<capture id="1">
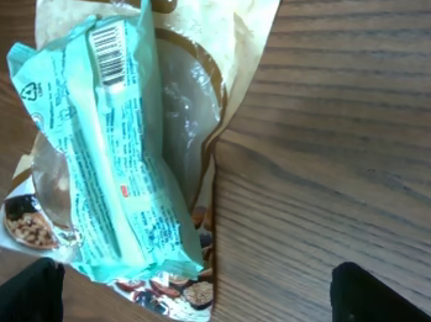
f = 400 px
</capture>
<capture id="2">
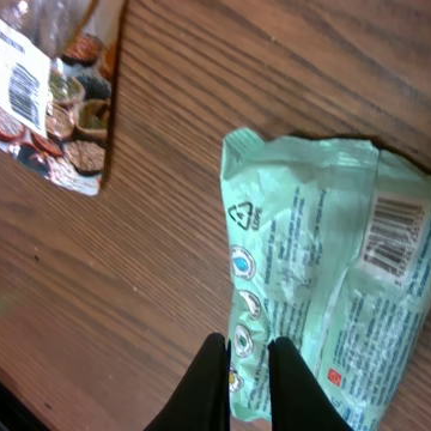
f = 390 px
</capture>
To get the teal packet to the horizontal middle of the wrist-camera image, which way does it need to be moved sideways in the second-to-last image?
right
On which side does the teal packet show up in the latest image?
right
